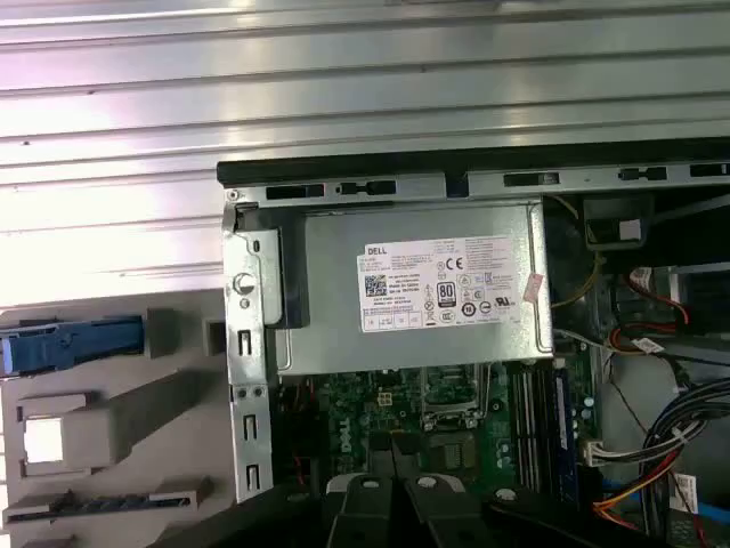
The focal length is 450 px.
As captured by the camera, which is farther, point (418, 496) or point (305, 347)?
point (305, 347)

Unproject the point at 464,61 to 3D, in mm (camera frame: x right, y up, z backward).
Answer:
(89, 189, -391)

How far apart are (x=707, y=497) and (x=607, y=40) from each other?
0.399m

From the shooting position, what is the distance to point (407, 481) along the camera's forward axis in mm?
117

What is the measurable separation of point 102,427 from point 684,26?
1.774 feet

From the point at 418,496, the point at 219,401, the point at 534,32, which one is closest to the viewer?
the point at 418,496

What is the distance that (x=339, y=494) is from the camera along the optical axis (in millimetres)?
109

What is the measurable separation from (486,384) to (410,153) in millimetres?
216

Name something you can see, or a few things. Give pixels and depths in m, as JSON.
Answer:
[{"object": "silver power supply", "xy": [422, 287], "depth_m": 0.220}]

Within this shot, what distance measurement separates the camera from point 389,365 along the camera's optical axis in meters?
0.219

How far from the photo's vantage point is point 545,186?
214mm

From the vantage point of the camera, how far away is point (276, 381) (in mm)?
215

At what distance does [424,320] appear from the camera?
220 millimetres

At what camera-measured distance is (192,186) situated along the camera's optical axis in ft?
1.248

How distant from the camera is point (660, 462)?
0.312 meters

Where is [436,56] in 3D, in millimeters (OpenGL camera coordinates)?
(64, 193, -390)

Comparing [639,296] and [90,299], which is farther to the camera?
[90,299]

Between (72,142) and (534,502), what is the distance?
1.420 feet
